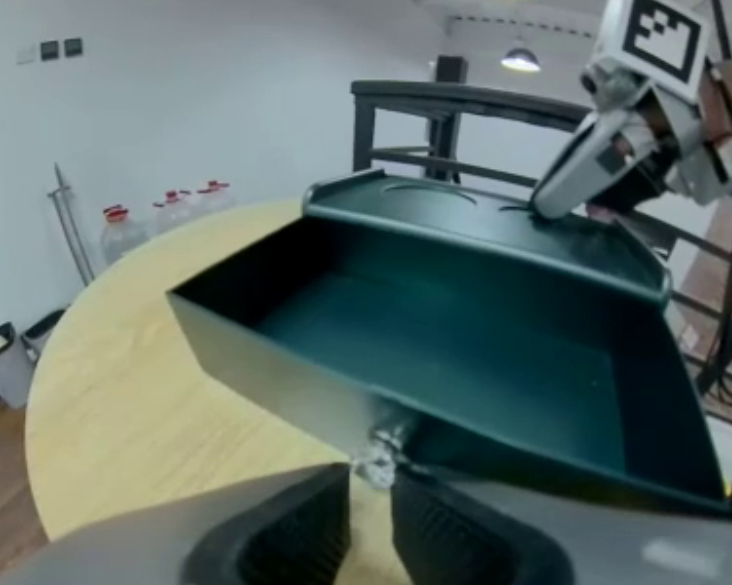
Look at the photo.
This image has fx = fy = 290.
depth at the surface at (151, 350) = 6 inches.
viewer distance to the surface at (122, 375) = 5 inches.
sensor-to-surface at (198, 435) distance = 4 inches.
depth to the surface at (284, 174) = 84 inches.
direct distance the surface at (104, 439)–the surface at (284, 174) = 90 inches.
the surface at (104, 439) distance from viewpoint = 4 inches.
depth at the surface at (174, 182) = 56 inches.
